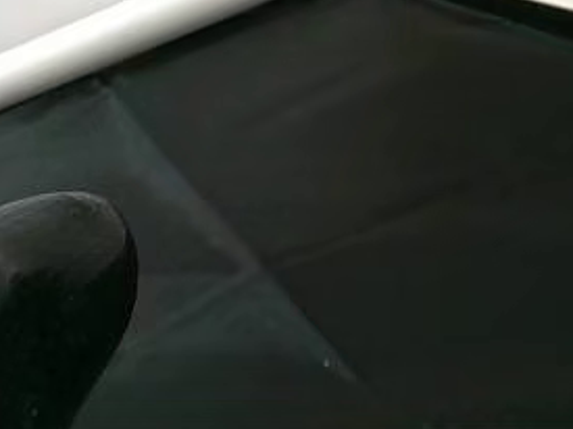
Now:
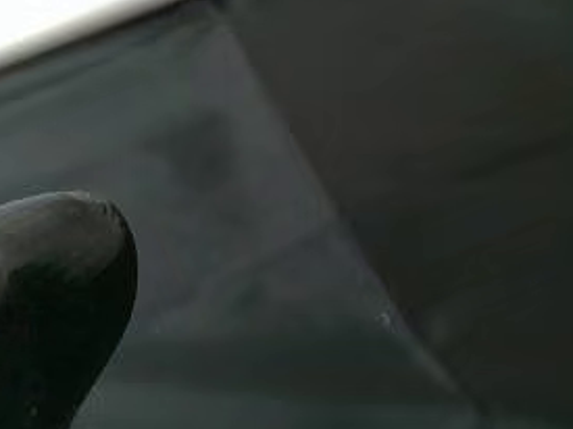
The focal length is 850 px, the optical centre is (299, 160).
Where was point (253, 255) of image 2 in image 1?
[176, 309]
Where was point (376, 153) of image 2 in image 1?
[290, 206]
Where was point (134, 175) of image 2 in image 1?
hidden
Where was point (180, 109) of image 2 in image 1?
[78, 178]
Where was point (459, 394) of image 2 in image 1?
[411, 420]
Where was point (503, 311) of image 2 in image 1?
[441, 340]
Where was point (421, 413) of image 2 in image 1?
out of view
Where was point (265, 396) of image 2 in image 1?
out of view
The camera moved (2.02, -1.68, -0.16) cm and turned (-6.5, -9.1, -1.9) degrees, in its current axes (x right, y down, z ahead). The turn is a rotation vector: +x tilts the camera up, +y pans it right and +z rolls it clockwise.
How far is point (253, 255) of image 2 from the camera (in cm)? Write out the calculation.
Match in image 1: (176, 309)
Lens distortion: small
With the camera's turn undone = (176, 309) rotated by (6.5, 9.1, 1.9) degrees = (310, 208)
Parallax in x = 310 - 253 = 57 px
Pixels from centre = 310 - 299 = 11 px
Depth = (focal length · move right - pixels from centre · move ahead) / parallax = (850 · 2.02 - 11 · (-0.16)) / 57 = (1717 - (-1.76)) / 57 = 1718.76 / 57 = 30.2 cm
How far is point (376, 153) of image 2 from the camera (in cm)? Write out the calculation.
Match in image 1: (290, 206)
Lens distortion: small
With the camera's turn undone = (290, 206) rotated by (6.5, 9.1, 1.9) degrees = (426, 111)
Parallax in x = 426 - 376 = 50 px
Pixels from centre = 426 - 299 = 127 px
Depth = (focal length · move right - pixels from centre · move ahead) / parallax = (850 · 2.02 - 127 · (-0.16)) / 50 = (1717 - (-20.32)) / 50 = 1737.32 / 50 = 34.7 cm
